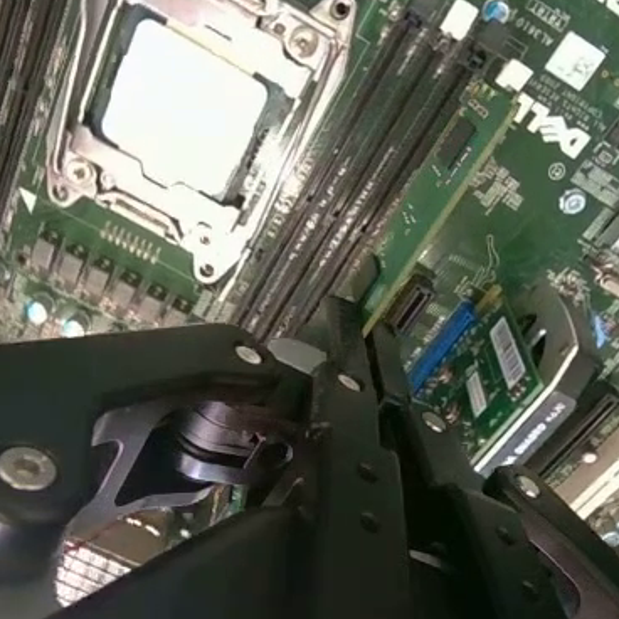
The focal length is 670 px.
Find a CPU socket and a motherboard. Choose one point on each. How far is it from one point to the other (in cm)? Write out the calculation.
CPU socket: pixel (202, 83), depth ~ 19.8 cm
Motherboard: pixel (566, 177), depth ~ 20.9 cm
Difference in the image plane ~ 11.5 cm
Depth difference = 20.9 - 19.8 = 1.1 cm
Total distance = sqrt(difference in the image plane**2 + depth difference**2) = sqrt(11.5**2 + 1.1**2) = 11.6 cm
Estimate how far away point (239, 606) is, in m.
0.074
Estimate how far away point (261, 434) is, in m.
0.119
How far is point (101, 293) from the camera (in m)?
0.243
